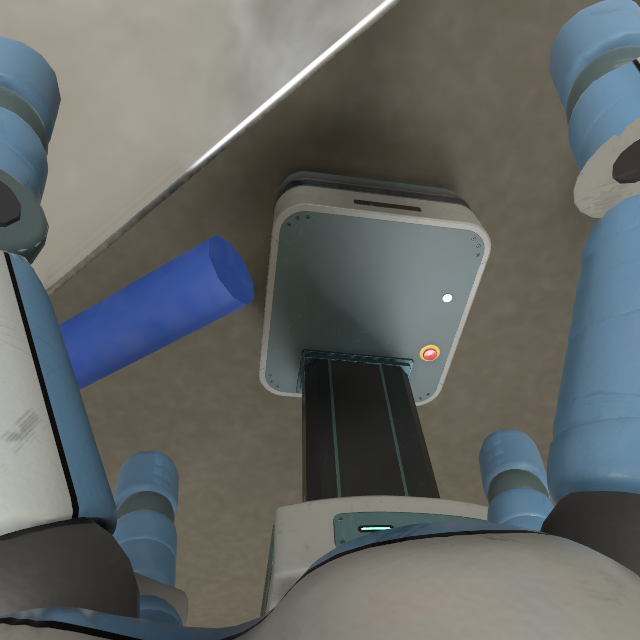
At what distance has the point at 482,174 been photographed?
4.063 ft

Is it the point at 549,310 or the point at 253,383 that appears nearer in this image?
the point at 549,310

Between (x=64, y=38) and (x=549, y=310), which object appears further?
(x=549, y=310)

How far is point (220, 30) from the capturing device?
311 millimetres

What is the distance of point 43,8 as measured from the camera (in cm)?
30.2

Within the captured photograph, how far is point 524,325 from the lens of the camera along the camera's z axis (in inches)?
58.80

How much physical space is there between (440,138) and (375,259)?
0.35 meters

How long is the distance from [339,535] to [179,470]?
1414 mm

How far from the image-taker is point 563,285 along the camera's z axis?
1421 millimetres

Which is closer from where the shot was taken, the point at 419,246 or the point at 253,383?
the point at 419,246

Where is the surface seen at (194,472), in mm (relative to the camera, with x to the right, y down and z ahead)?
(-438, 532, 1804)

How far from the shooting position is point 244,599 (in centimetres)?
228.6

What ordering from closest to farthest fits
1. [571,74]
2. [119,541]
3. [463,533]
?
[463,533] → [571,74] → [119,541]

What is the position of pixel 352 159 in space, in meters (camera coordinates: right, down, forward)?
(0.076, -0.375, 1.208)

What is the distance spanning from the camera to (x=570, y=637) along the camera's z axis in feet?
0.09

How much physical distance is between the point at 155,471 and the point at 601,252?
15.9 centimetres

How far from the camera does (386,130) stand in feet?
3.85

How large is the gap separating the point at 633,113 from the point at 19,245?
9.3cm

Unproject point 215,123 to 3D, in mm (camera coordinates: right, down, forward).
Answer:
(-69, -129, 341)

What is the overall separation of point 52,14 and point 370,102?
927 millimetres

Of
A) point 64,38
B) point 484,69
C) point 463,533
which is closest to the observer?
point 463,533

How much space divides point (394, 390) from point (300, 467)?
793mm

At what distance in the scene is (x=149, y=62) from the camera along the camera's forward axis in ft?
1.05
